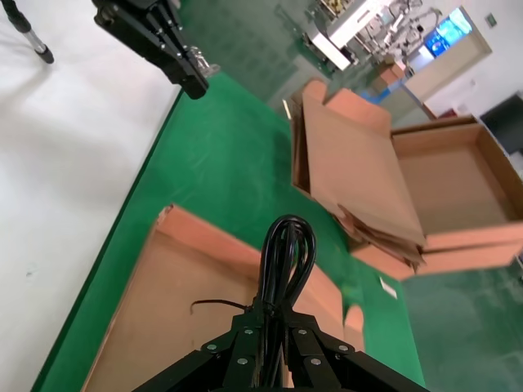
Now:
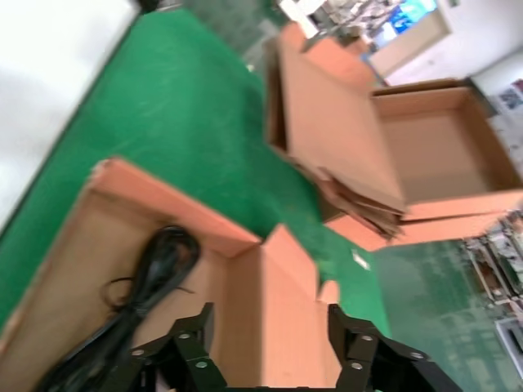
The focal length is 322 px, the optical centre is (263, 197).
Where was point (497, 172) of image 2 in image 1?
[514, 203]
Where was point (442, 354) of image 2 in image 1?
out of view
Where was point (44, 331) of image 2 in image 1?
[125, 335]
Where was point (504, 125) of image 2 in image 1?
out of view
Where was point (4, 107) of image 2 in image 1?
[96, 169]
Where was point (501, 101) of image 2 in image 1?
out of view
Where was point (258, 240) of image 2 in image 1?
hidden
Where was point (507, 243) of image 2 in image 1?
out of view
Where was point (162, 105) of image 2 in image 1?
[206, 157]
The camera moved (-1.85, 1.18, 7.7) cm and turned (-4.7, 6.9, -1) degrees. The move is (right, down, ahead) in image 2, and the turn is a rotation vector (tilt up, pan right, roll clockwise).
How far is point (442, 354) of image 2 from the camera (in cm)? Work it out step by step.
Match in image 1: out of view, so can't triangulate
Depth by eye ≈ 259.1 cm
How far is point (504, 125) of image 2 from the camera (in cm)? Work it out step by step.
Match in image 1: out of view, so can't triangulate
Depth by eye ≈ 511.0 cm
